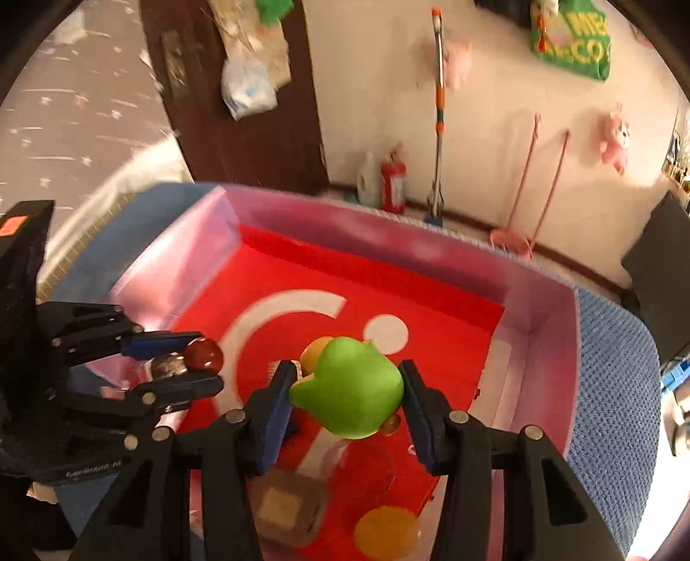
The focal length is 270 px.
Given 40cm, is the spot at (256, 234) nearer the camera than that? Yes
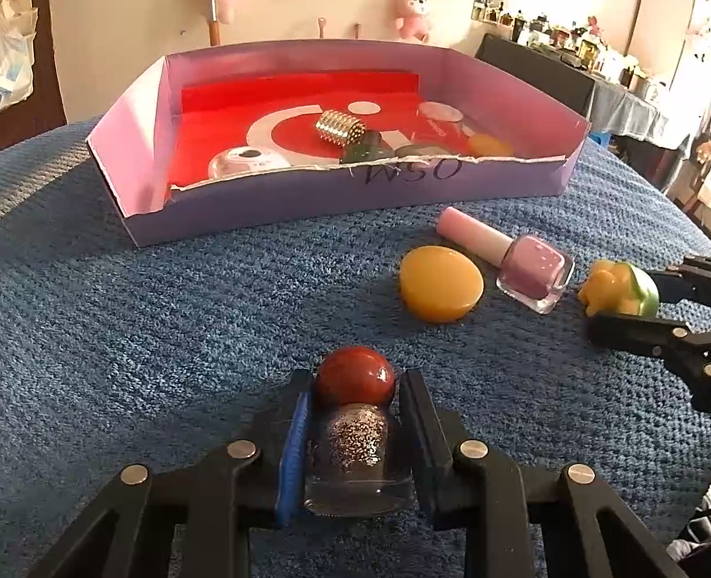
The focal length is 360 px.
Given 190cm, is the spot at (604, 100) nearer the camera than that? Yes
